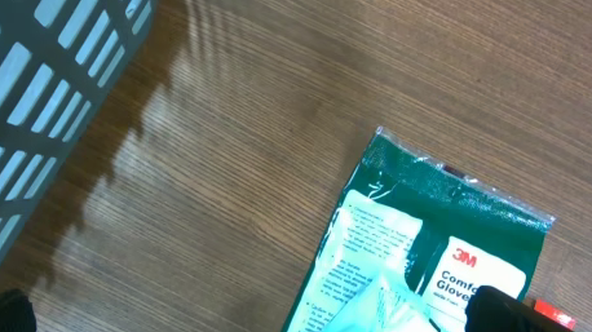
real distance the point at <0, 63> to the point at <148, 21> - 132 millimeters.
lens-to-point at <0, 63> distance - 126 millimeters.
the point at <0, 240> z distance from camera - 206 millimeters.
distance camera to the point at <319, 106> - 295 millimeters.
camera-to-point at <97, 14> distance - 176 millimeters.
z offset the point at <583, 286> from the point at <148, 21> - 61 millimeters.
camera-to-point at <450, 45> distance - 315 millimeters.
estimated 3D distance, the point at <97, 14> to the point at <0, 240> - 130 millimeters.
